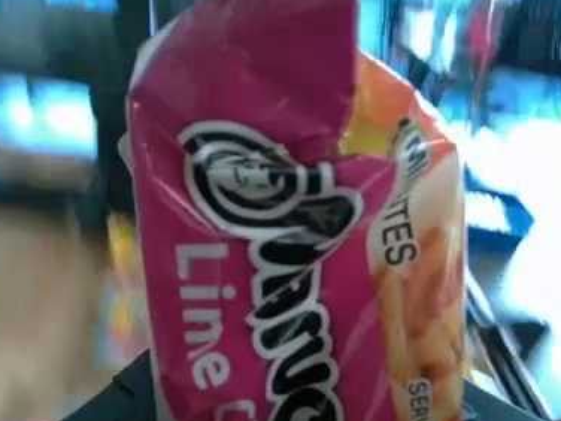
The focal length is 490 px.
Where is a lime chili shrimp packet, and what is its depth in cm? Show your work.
Location: (296, 164)
Opposite edges: (142, 256), (463, 256)
Size in the image = 463 - 142 = 321 px
Actual size: about 4.2 cm
Depth = focal length * actual size / size in the image = 490 * 4.2 / 321 = 6.4 cm
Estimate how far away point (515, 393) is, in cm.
39.5
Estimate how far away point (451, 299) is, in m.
0.063
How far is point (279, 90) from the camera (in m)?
0.063
